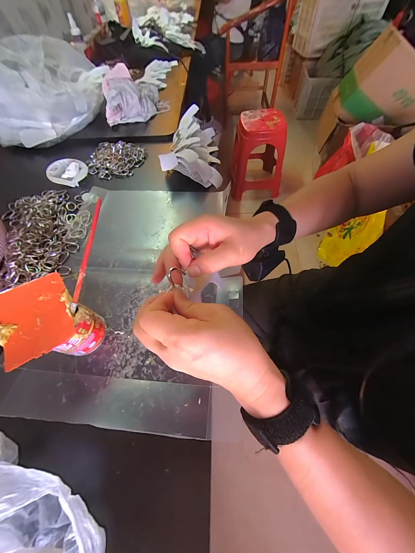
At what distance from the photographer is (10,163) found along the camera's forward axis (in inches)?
26.81

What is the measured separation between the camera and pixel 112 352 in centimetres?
29.7

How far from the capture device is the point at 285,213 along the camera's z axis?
0.247 m

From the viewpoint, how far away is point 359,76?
1.132 meters

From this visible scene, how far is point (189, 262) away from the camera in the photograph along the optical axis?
8.31 inches

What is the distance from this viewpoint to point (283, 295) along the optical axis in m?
0.441

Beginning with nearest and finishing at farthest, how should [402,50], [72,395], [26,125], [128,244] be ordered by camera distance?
1. [72,395]
2. [128,244]
3. [26,125]
4. [402,50]

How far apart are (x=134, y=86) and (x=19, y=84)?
0.267m

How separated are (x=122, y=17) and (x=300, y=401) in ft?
5.717

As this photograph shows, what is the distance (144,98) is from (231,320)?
744 millimetres

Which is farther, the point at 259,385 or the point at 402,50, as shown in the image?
the point at 402,50

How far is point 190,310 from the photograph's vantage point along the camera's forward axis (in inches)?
7.21

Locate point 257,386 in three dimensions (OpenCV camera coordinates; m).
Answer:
(0.038, 0.086, 0.157)

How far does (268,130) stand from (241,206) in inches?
19.42

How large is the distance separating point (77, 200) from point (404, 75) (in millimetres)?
1781

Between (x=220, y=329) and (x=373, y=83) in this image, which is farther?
(x=373, y=83)

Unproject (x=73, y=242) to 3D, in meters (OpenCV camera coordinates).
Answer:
(-0.264, -0.067, 0.399)

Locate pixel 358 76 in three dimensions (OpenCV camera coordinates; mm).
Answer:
(844, -1119, 1134)

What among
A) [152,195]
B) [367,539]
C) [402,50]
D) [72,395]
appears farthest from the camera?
[402,50]

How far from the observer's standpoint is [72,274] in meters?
0.368

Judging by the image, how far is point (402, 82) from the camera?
112.9cm

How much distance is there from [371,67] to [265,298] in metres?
1.561

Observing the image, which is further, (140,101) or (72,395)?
(140,101)
